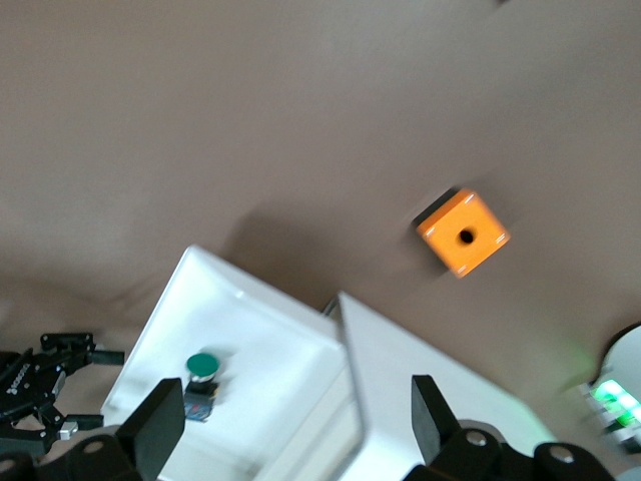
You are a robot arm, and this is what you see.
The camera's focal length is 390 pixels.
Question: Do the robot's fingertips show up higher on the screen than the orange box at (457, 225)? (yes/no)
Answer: No.

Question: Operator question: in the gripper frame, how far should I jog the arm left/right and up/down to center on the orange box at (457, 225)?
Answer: Right by 17.2 cm; up by 4.4 cm.

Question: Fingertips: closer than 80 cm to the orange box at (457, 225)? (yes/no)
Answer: Yes.

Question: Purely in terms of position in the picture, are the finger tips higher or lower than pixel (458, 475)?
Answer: Higher.

